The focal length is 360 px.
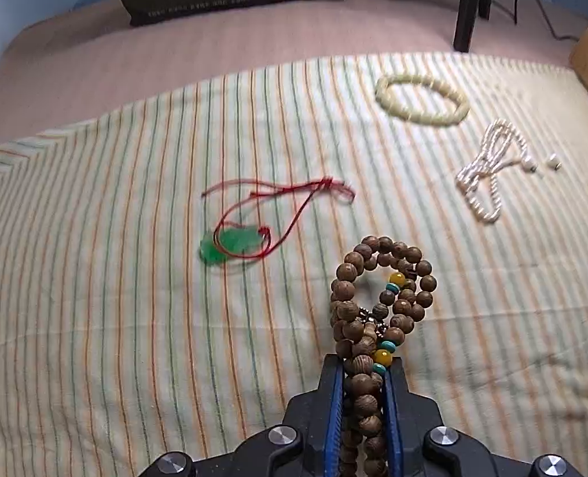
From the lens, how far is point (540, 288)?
148mm

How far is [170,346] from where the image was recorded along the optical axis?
0.143 m

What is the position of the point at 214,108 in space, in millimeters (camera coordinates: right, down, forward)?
(-53, -83, 215)

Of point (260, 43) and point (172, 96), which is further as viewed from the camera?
point (260, 43)

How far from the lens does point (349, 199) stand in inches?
6.97

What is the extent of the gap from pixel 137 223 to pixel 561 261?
22.9cm

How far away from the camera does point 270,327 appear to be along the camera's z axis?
0.482 ft

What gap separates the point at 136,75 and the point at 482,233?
0.902 feet

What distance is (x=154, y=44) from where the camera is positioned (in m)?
0.274

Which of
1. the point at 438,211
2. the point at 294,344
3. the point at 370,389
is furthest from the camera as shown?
the point at 438,211

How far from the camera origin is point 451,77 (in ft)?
0.766

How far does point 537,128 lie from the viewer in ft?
0.687

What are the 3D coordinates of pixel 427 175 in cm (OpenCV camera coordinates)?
(7.2, -3.6, 18.5)

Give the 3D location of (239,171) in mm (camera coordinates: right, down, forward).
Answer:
(-30, -36, 189)

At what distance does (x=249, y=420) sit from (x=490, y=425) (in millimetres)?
102

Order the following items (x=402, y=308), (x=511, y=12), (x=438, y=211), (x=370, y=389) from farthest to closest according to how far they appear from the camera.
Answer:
(x=511, y=12), (x=438, y=211), (x=402, y=308), (x=370, y=389)

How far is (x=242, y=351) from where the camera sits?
0.466 feet

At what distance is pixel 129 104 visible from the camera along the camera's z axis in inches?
8.69

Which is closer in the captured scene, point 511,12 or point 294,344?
point 294,344

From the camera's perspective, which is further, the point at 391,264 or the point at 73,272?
the point at 73,272

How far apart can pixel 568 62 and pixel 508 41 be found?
82mm

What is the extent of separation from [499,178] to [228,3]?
0.989ft

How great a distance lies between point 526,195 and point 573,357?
99 mm
